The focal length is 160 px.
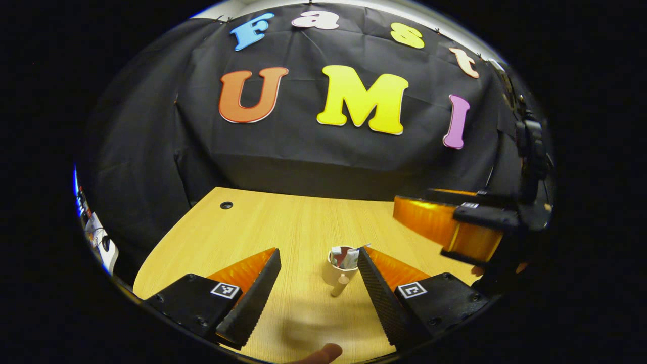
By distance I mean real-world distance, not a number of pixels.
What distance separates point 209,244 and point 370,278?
0.400 meters

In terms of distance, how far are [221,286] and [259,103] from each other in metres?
0.625

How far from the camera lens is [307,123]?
1.761 ft

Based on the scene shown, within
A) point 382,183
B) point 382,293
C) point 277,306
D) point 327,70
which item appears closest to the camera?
point 382,293

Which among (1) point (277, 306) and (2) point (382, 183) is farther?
(2) point (382, 183)

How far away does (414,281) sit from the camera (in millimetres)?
76

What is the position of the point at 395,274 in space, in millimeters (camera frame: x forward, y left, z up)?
(92, -52, -72)

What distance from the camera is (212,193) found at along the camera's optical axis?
1.797ft

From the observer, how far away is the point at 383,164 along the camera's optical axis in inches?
23.52

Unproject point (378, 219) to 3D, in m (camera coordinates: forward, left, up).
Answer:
(0.532, -0.196, -0.131)

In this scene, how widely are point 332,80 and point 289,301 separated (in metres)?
0.739

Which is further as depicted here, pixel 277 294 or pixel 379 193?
pixel 379 193

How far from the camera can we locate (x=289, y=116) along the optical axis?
52.5 centimetres

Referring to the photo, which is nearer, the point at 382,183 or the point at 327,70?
the point at 327,70

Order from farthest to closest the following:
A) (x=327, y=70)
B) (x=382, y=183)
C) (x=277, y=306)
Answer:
(x=382, y=183), (x=327, y=70), (x=277, y=306)

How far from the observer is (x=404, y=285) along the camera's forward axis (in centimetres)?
6.8

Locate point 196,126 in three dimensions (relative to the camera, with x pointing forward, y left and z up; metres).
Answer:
(0.481, 0.530, 0.287)

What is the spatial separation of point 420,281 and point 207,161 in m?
0.765

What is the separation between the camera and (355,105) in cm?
51.2

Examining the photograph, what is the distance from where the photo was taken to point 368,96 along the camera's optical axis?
0.497 metres

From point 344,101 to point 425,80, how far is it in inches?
16.54

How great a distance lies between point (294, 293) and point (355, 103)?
0.663 meters

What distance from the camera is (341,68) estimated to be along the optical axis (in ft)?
1.487
